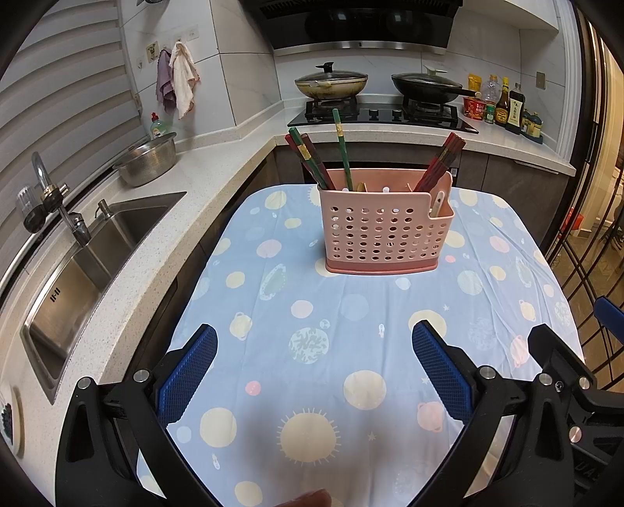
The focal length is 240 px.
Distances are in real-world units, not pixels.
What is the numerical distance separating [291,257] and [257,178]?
1.240 ft

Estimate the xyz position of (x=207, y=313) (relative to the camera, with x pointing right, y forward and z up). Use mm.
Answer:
(-159, 330, -91)

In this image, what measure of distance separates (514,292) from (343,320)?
29.1 cm

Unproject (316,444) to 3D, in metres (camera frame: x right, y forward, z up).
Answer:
(0.004, 0.196, -0.204)

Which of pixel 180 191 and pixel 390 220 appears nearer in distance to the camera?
pixel 390 220

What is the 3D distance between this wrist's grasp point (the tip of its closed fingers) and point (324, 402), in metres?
0.167

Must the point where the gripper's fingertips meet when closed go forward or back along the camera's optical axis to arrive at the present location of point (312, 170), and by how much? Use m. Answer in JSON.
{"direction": "forward", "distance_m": 0.119}

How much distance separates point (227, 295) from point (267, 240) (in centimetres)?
13.1

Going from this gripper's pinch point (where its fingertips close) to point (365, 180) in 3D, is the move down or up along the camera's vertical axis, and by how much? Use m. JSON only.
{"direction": "up", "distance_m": 0.134}

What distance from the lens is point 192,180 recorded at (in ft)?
1.876

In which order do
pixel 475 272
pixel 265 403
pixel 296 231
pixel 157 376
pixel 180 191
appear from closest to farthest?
pixel 157 376 → pixel 265 403 → pixel 475 272 → pixel 296 231 → pixel 180 191

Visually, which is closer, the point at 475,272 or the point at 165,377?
the point at 165,377

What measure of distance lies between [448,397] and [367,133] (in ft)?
2.570

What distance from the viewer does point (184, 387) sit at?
7.2 cm

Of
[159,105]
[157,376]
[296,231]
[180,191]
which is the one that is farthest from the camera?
[159,105]

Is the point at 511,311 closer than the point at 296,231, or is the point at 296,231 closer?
the point at 511,311

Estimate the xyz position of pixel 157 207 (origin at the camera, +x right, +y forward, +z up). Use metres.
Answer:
(-0.407, 0.526, 0.120)

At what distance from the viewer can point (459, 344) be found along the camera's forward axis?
0.253 metres

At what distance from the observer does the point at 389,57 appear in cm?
87.7

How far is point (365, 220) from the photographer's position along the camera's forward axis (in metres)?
0.293

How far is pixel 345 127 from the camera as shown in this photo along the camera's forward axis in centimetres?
73.7

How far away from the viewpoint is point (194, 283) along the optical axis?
0.420 m

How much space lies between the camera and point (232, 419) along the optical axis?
0.722 ft

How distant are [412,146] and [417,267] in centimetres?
54.8

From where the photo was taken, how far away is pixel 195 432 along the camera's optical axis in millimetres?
205

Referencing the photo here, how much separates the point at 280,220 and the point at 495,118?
1.206 metres

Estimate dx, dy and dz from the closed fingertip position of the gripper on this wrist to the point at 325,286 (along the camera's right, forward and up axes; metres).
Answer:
(0.019, 0.219, -0.014)
